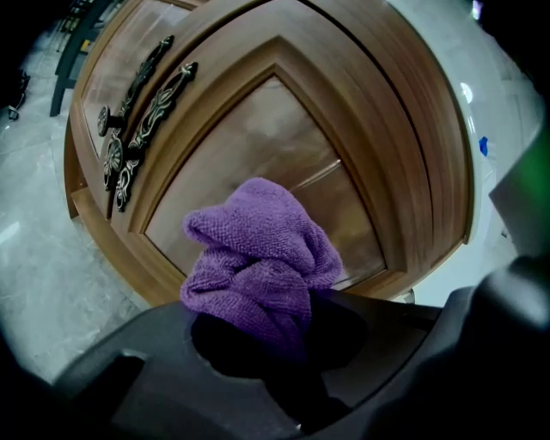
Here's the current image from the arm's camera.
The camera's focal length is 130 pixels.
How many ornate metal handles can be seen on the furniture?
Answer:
There are two ornate metal handles.
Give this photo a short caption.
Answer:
Gripper holding a purple cloth near a wooden cabinet
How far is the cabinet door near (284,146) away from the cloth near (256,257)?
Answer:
~6.1 cm
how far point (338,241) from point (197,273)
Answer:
~9.2 cm
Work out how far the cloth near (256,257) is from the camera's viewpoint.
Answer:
~6.5 cm
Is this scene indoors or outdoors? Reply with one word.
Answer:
Indoors
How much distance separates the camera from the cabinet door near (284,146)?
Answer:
~6.5 cm
